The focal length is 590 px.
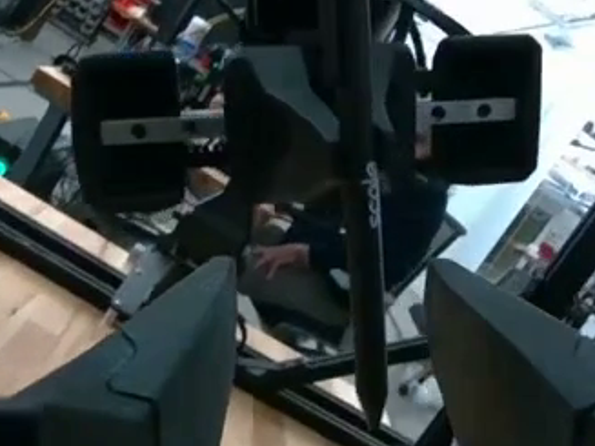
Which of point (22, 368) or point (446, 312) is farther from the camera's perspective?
point (22, 368)

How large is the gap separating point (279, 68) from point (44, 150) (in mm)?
1624

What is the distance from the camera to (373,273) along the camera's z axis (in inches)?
6.50

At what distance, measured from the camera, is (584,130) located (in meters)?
4.412

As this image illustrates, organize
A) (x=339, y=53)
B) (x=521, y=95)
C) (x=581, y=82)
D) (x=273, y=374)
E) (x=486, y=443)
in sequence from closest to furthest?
(x=486, y=443) < (x=339, y=53) < (x=521, y=95) < (x=273, y=374) < (x=581, y=82)

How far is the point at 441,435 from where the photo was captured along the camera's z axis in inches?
28.32

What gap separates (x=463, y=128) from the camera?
0.831 feet

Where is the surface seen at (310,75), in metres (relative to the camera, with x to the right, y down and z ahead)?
(0.005, -0.056, 0.221)

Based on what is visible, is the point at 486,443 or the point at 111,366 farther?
the point at 486,443

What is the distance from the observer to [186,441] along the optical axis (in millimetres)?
77

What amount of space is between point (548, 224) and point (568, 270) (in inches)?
162.98

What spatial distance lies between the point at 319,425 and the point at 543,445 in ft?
2.194

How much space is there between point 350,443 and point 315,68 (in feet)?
1.936

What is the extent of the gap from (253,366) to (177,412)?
25.31 inches

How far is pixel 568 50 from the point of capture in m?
4.339

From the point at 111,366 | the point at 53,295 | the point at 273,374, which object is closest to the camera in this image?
the point at 111,366

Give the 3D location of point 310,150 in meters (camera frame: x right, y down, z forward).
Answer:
(0.004, -0.022, 0.180)

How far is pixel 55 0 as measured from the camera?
4823 millimetres

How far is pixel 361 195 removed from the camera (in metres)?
0.161

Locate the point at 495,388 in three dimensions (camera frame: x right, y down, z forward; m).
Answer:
(0.028, 0.023, 0.084)

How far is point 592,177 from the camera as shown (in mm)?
4385

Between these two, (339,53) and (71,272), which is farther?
(71,272)
